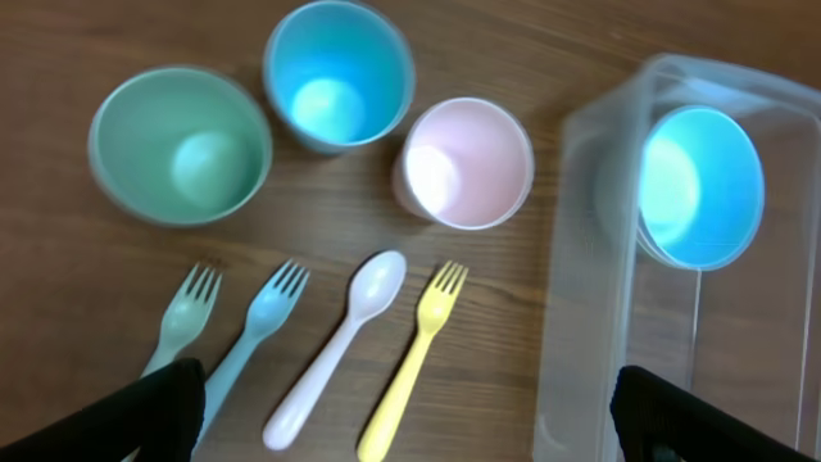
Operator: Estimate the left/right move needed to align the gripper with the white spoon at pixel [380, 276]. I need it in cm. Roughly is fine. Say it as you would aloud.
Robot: Left two centimetres
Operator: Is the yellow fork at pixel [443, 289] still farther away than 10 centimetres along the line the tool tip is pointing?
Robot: Yes
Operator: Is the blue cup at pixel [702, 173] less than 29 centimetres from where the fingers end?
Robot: No
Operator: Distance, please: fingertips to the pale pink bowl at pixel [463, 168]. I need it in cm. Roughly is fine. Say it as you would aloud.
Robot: Twenty-three centimetres
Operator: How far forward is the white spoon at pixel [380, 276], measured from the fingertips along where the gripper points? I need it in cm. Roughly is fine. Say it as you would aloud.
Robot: Eighteen centimetres
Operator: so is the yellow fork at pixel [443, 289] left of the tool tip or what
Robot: No
